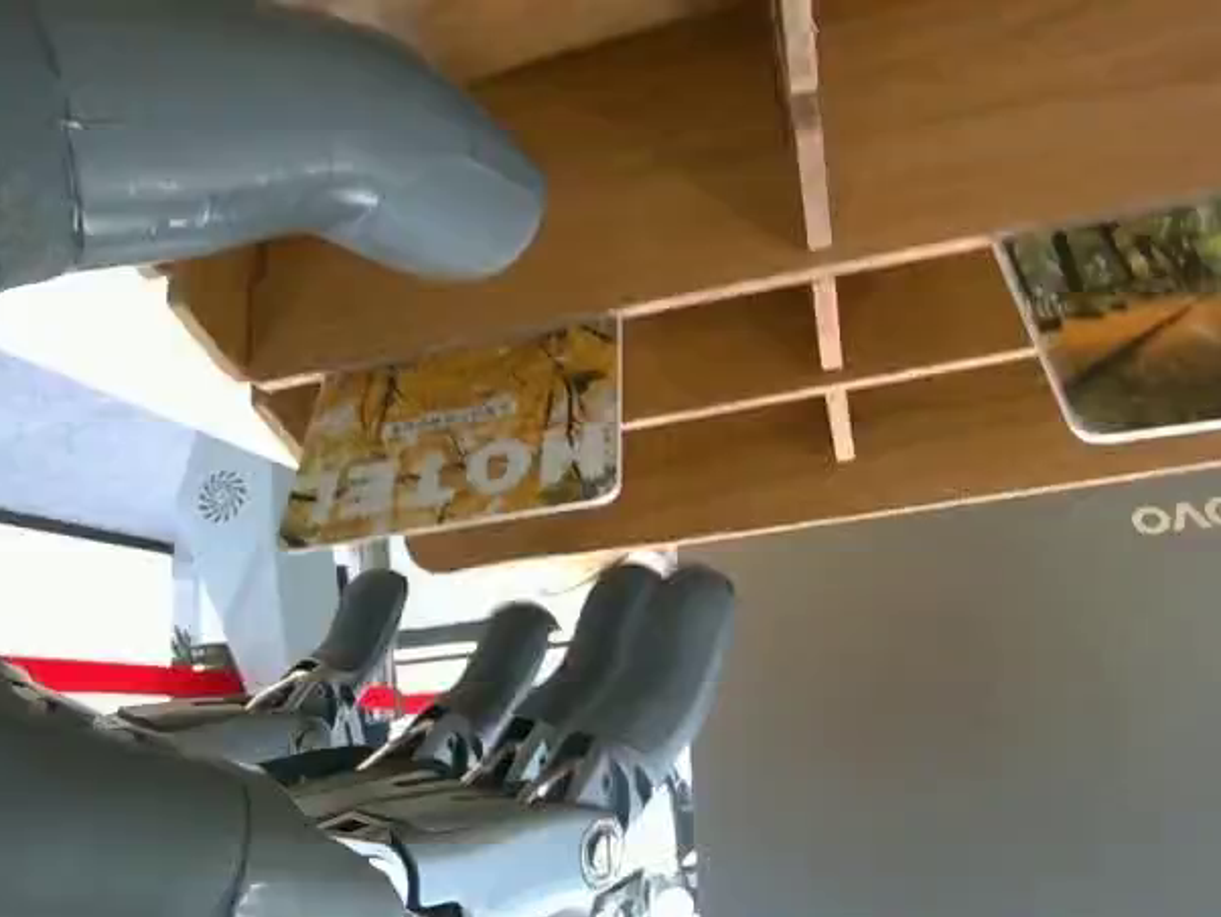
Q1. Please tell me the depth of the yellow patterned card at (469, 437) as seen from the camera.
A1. Roughly 14.0 centimetres.

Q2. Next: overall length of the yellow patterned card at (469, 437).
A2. Maybe 5.4 centimetres.

